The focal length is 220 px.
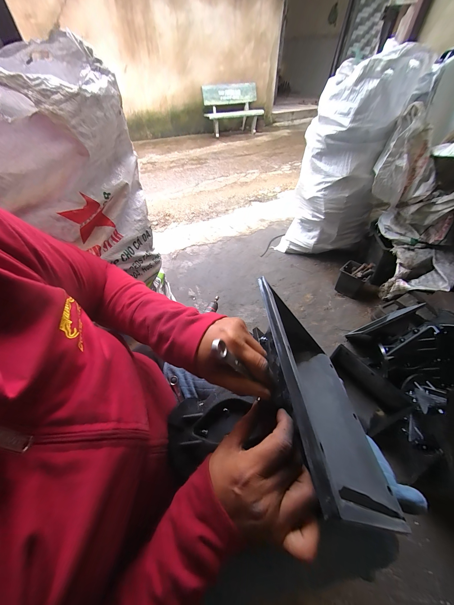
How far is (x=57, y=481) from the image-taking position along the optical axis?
16.3 cm

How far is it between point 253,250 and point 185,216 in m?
0.994

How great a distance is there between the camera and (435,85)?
1063 millimetres

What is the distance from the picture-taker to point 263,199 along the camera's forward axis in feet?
7.760

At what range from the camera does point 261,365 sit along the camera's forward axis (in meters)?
0.229

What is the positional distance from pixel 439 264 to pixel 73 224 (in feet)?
4.588

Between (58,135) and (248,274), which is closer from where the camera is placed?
(58,135)

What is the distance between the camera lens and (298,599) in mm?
524

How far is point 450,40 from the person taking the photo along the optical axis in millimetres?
1208

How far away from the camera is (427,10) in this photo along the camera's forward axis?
135.1 cm

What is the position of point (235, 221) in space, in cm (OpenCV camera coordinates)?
(7.0, -66.8, 185.2)

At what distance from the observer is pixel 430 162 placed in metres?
0.883

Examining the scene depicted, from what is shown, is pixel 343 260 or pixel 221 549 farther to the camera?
pixel 343 260

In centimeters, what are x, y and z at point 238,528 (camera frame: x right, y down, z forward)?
(1.0, 19.3, 19.1)

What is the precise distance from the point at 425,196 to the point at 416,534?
1.143 metres

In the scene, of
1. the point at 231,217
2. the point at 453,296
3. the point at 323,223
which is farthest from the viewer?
the point at 231,217

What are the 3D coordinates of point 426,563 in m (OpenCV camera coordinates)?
(0.505, 0.659, 0.566)

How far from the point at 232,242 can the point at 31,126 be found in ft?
4.274

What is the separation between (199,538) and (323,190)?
1.330m

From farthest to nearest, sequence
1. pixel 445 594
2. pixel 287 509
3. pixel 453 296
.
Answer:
pixel 453 296
pixel 445 594
pixel 287 509

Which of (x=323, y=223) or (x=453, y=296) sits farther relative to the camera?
(x=323, y=223)

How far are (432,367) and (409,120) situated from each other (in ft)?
3.184

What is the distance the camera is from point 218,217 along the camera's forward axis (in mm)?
2005
